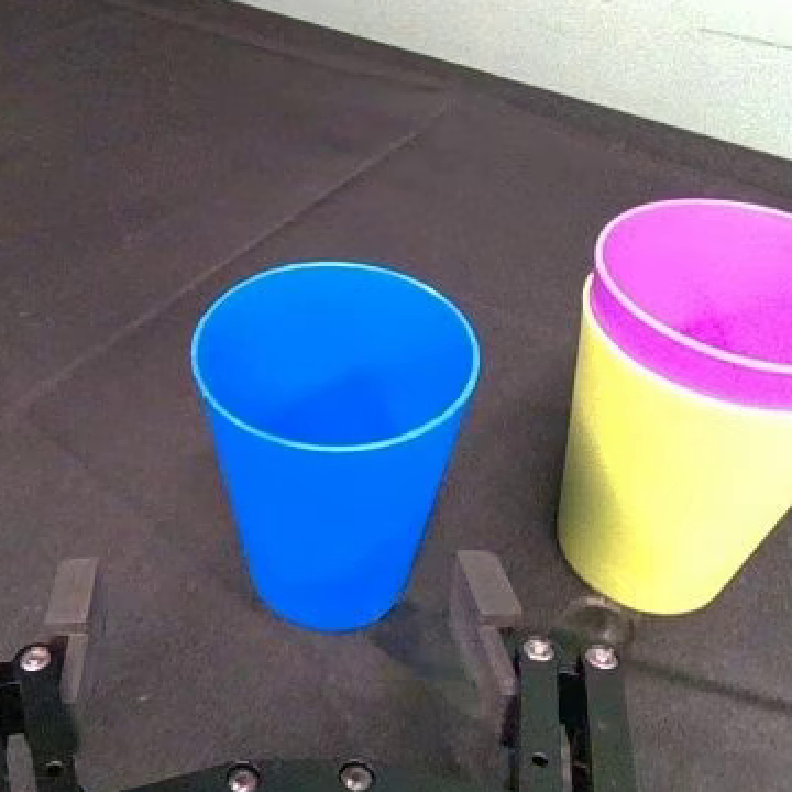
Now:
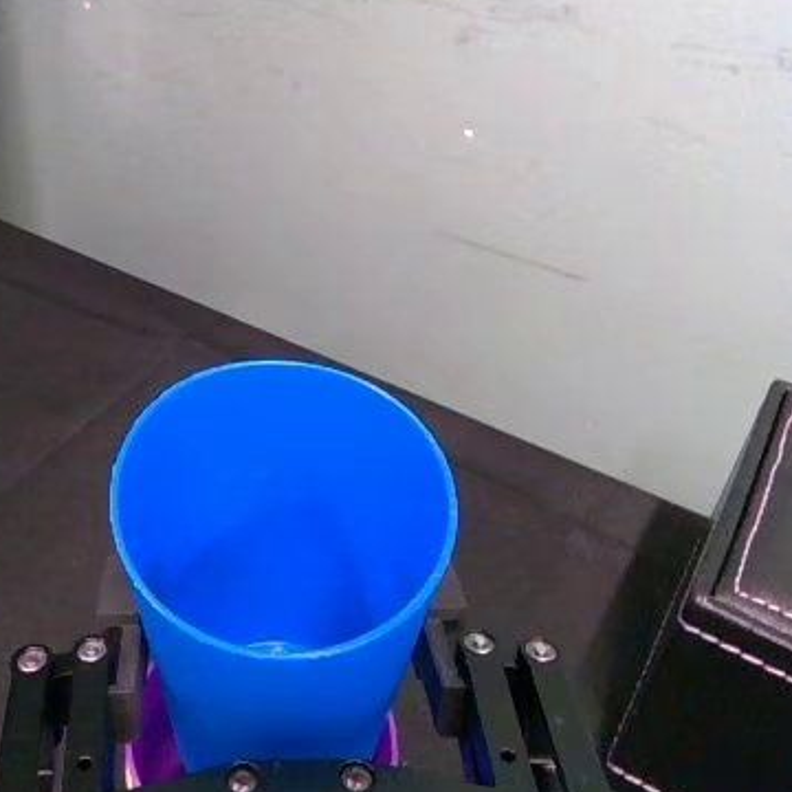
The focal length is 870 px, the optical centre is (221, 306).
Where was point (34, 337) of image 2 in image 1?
[305, 92]
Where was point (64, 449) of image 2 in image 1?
[358, 179]
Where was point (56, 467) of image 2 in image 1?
[353, 192]
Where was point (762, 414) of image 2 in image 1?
out of view
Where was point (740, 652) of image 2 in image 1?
out of view
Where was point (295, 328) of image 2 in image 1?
hidden
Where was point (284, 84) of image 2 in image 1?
out of view
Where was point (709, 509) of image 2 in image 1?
out of view
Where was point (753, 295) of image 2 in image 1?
out of view
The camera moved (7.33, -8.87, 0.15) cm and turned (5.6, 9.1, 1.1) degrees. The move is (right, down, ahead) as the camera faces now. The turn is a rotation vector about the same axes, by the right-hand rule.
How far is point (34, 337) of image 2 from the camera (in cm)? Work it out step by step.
Match in image 1: (305, 92)
Lens distortion: small
Corrected for the turn = (305, 92) rotated by (-5.6, -9.1, -1.1) degrees = (163, 181)
Parallax in y = 181 - 337 = -156 px
Pixels from centre = 181 - 306 = -125 px
Depth = (focal length * move down - pixels from centre * move ahead) / parallax = (870 * (-8.87) - (-125) * 0.15) / (-156) = (-7716.9 - (-18.75)) / (-156) = -7698.15 / (-156) = 49.3 cm
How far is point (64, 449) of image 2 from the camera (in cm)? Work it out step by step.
Match in image 1: (358, 179)
Lens distortion: small
Corrected for the turn = (358, 179) rotated by (-5.6, -9.1, -1.1) degrees = (216, 265)
Parallax in y = 265 - 449 = -184 px
Pixels from centre = 265 - 306 = -41 px
Depth = (focal length * move down - pixels from centre * move ahead) / parallax = (870 * (-8.87) - (-41) * 0.15) / (-184) = (-7716.9 - (-6.15)) / (-184) = -7710.75 / (-184) = 41.9 cm
